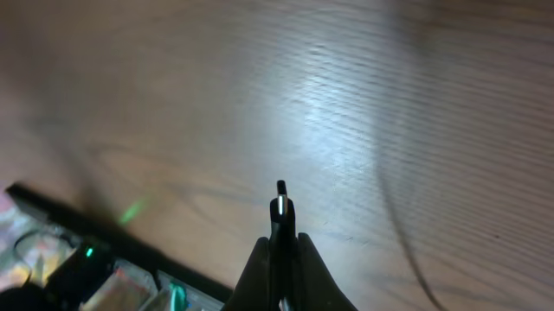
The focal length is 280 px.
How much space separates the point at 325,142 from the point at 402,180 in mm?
51

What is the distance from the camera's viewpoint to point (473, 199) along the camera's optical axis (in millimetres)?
156

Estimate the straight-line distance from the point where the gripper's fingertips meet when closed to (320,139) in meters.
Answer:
0.094

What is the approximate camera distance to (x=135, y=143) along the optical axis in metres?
0.255

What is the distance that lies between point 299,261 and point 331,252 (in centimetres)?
17.7

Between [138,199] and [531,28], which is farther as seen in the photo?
[138,199]

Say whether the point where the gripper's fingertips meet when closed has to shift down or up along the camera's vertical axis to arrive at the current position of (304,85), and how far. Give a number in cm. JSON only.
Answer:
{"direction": "up", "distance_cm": 7.3}

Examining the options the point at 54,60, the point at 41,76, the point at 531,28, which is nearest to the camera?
the point at 531,28

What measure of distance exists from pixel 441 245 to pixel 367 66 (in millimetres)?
132

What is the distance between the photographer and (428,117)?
140 mm

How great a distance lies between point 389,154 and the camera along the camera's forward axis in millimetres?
160

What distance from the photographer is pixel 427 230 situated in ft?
0.597

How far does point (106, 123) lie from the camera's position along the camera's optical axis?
10.05 inches

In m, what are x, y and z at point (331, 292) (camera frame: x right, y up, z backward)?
(0.012, -0.030, -0.060)

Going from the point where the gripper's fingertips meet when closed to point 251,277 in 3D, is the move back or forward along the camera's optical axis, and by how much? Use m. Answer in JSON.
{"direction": "back", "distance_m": 0.027}

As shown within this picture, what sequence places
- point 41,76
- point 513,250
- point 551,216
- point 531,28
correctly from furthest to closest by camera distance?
point 41,76
point 513,250
point 551,216
point 531,28

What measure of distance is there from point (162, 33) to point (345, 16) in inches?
4.40

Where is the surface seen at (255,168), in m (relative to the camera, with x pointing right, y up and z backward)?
(-0.014, -0.011, -0.212)

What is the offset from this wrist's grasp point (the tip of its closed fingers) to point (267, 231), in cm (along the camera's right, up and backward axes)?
(-0.6, -3.6, -16.0)

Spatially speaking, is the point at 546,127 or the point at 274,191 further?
the point at 274,191

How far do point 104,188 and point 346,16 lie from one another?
1.108 ft

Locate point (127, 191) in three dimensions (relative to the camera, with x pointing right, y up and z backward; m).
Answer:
(-0.168, -0.042, -0.319)

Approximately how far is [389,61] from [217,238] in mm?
245

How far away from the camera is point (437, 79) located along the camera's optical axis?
12.8 centimetres

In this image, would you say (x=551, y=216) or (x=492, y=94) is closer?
(x=492, y=94)

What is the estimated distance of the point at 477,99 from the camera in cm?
12.7

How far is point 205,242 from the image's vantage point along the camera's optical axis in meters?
0.316
